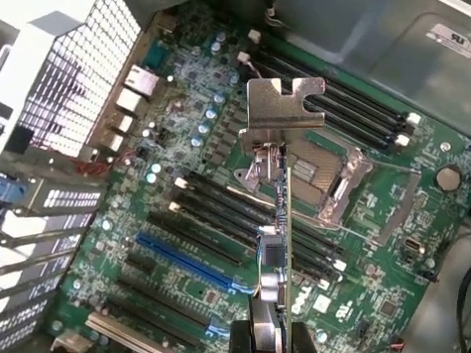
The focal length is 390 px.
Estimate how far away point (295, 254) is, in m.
0.331
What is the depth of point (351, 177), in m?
0.326
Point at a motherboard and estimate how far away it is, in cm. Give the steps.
Pixel: (159, 281)
Edge pixels: (115, 161), (415, 307)
Size in pixels = √((415 - 115)² + (307 - 161)²) = 334 px
Real size ≈ 28.8 cm
Distance from the camera = focal length · real size / size in pixels = 390 · 28.8 / 334 = 33.6 cm
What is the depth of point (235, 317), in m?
0.339
